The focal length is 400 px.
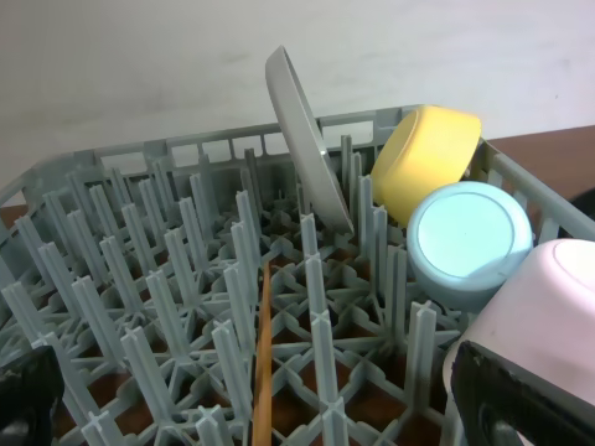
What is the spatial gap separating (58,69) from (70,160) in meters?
0.15

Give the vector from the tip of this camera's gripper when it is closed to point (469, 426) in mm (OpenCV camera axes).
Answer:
(48, 11, -2)

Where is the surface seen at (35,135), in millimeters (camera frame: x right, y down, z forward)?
(-398, -133, 574)

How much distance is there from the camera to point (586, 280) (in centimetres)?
16.7

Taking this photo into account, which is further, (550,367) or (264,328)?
(264,328)

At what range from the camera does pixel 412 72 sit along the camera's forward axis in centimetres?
56.7

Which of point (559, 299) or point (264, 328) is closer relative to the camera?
point (559, 299)

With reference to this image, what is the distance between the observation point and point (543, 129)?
0.62 meters

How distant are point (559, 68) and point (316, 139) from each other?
0.46 m

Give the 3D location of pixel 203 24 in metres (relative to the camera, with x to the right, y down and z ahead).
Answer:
(-0.124, -0.263, 0.520)

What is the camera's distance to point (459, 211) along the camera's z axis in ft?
0.71

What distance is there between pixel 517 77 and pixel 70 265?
0.63 m

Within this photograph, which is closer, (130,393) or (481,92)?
(130,393)

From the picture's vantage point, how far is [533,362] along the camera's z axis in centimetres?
16.9

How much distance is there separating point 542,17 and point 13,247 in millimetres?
692

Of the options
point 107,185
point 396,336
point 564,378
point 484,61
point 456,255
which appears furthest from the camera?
point 484,61

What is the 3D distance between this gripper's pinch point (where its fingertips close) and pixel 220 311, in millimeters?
256

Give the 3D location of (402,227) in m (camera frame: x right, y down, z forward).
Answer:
(0.102, 0.004, 0.409)

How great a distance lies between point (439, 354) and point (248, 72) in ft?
1.43

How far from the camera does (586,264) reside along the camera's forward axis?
0.571 ft

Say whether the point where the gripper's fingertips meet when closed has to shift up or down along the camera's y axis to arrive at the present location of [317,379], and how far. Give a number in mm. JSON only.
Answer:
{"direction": "down", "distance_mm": 56}

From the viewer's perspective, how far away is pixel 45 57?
0.53 m

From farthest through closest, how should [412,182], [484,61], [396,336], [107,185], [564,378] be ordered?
[484,61] > [107,185] > [412,182] > [396,336] > [564,378]

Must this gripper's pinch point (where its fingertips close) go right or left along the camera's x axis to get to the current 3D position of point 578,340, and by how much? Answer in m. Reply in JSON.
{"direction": "right", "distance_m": 0.114}

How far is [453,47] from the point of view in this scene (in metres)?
0.56

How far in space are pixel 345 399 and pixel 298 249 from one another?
17.0 cm

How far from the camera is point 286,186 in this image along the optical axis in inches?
19.78
